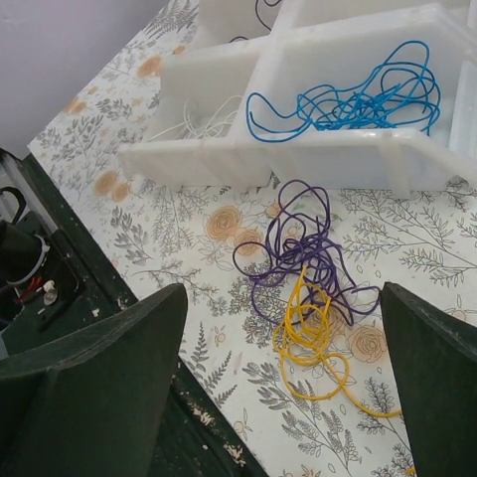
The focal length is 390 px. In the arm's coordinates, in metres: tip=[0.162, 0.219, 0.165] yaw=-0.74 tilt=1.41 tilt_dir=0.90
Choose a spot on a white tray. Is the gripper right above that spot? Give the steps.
White tray: pixel (320, 40)
Going straight down, the gripper lands at: (373, 372)
Gap right in the image ≈ 0.003 m
Gap up in the image ≈ 0.259 m
Image right, in the arm's axes = (cos(yaw), sin(yaw)) = (cos(-0.74), sin(-0.74)) = (0.738, -0.674)
Image up, in the arm's axes = (-sin(yaw), cos(yaw)) = (0.674, 0.738)
Move = gap right * image right + gap up * image up = 0.003 * (0.738, -0.674) + 0.259 * (0.674, 0.738) = (0.177, 0.189) m
Target = tip + move = (0.162, 0.219) + (0.177, 0.189) = (0.339, 0.408) m
Length of the move = sqrt(0.177^2 + 0.189^2) = 0.259 m
Lined up (within 0.02 m)? 0.259 >= 0.02, so no
